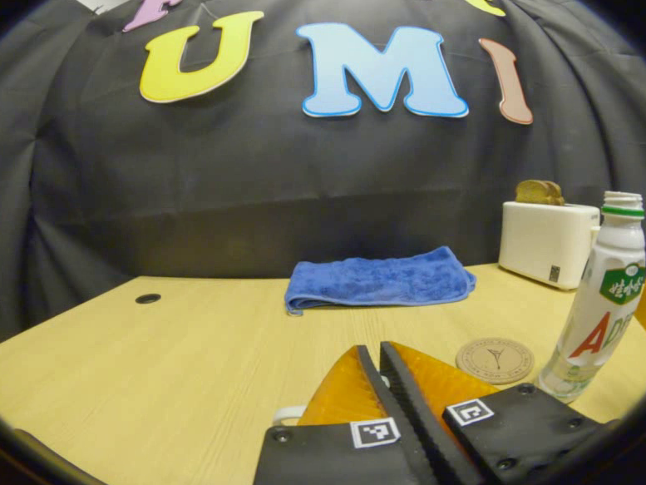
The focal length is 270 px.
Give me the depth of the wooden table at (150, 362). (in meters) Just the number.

0.253

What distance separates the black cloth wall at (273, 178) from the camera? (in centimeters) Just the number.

54.6

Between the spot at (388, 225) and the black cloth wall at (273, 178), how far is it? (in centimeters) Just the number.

27.8

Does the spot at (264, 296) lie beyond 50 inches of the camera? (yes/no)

No

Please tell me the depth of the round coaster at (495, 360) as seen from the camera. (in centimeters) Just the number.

21.8

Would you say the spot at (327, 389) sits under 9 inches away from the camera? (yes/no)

Yes

